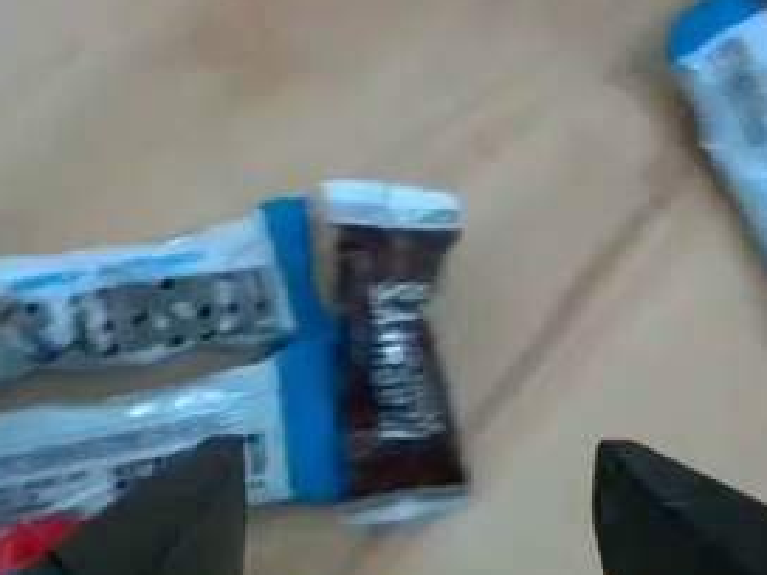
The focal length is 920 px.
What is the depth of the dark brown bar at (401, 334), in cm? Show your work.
Physical size ≈ 6.7 cm
Edge pixels: (390, 183), (413, 498)
Apparent size = √((413 - 390)² + (498 - 183)²) = 316 px
Distance = focal length · physical size / apparent size = 920 · 6.7 / 316 = 19.5 cm
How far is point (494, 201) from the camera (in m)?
0.218
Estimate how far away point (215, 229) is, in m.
0.188
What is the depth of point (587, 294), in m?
0.221
